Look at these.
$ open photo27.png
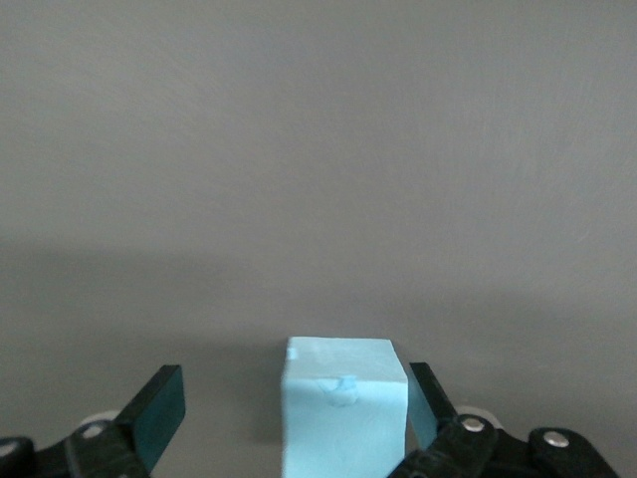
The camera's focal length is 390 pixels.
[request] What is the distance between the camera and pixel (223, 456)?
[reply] roughly 0.255m
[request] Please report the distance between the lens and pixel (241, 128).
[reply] roughly 0.230m
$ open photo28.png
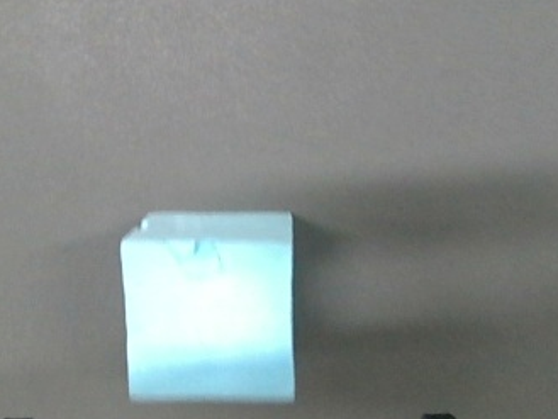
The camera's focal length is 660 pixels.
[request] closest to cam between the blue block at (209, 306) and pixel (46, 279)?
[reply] the blue block at (209, 306)
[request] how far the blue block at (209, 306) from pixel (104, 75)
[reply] roughly 0.109m
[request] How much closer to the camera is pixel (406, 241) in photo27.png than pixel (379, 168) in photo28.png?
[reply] 0.040m
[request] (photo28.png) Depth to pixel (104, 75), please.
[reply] roughly 0.273m
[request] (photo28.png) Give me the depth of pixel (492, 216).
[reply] roughly 0.281m
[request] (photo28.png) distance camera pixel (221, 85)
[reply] roughly 0.273m
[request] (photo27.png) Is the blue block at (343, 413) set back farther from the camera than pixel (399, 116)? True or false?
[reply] false
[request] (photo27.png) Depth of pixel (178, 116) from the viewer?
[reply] roughly 0.229m
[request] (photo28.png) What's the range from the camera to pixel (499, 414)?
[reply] roughly 0.296m
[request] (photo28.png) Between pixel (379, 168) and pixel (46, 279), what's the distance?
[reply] roughly 0.153m
